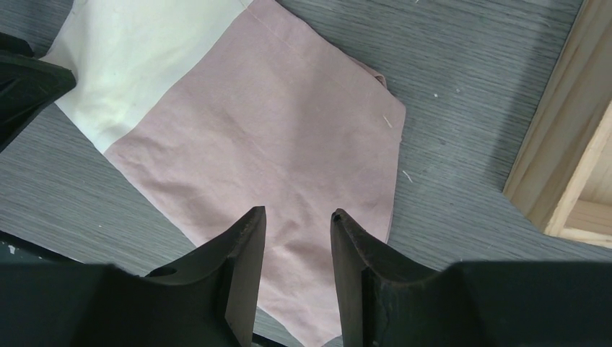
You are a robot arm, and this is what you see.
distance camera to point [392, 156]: 19.4cm
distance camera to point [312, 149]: 20.1cm
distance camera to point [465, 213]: 19.8cm
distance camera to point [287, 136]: 20.1cm
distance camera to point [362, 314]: 7.2cm
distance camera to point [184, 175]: 22.3cm
